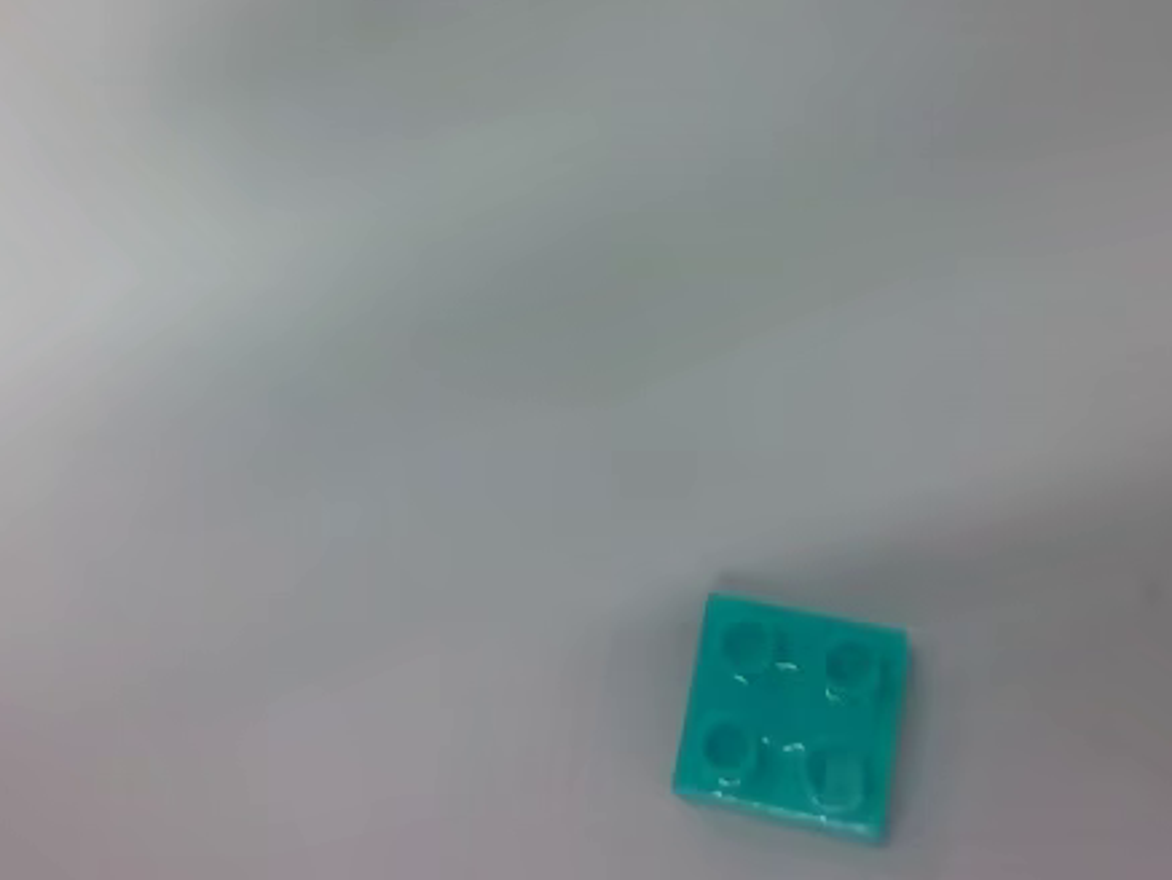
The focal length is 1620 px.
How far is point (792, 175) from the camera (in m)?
0.301
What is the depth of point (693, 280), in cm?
29.7
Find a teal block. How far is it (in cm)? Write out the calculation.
Location: (789, 739)
Edges: (691, 697), (896, 738)
Size in the image = sqrt((896 - 691)^2 + (738 - 697)^2) = 209 px
Actual size: about 3.1 cm
Depth = focal length * actual size / size in the image = 1620 * 3.1 / 209 = 24.0 cm
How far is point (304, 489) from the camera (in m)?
0.297
